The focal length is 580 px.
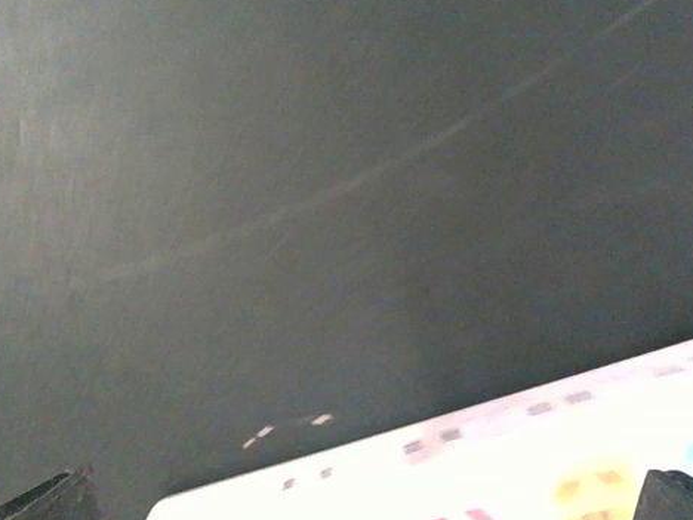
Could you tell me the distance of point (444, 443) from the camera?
0.624ft

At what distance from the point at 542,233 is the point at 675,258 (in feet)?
0.151

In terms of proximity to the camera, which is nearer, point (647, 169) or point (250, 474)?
point (647, 169)

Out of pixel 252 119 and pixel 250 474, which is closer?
pixel 252 119

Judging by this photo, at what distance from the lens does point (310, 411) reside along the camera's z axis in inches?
7.82

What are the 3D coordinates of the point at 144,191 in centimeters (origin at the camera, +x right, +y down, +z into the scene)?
(-6.2, -2.1, 18.0)

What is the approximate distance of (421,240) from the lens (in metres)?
0.185

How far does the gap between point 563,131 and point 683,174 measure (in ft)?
0.136

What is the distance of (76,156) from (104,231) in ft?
0.078

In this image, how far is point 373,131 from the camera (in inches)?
6.97

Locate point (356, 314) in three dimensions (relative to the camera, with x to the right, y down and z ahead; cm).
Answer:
(0.3, 1.8, 19.0)

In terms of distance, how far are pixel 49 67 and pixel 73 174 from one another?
0.100 ft

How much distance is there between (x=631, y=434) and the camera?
0.175 metres

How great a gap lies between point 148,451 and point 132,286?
0.199 feet

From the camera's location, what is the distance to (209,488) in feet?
0.667

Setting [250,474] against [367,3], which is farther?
[250,474]

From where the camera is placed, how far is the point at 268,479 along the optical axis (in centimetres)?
20.0

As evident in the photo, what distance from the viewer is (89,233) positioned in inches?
7.22

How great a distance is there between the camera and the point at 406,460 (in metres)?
0.190

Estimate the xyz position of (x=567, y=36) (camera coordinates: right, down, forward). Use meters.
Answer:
(0.065, -0.065, 0.171)
